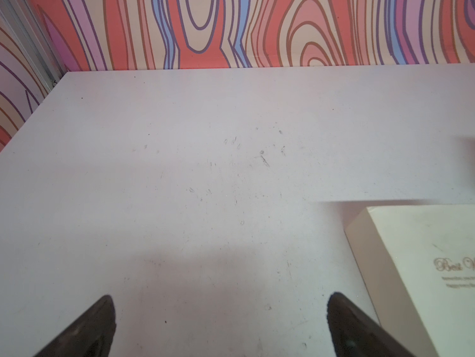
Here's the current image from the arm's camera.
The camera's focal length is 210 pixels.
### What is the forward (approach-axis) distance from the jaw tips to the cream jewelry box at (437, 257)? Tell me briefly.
About 1.6 in.

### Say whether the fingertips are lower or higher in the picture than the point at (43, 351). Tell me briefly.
In the picture, the fingertips appear higher than the point at (43, 351).

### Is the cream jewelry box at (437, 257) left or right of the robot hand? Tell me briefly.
That's right.

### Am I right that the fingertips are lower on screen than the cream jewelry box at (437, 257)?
Yes.

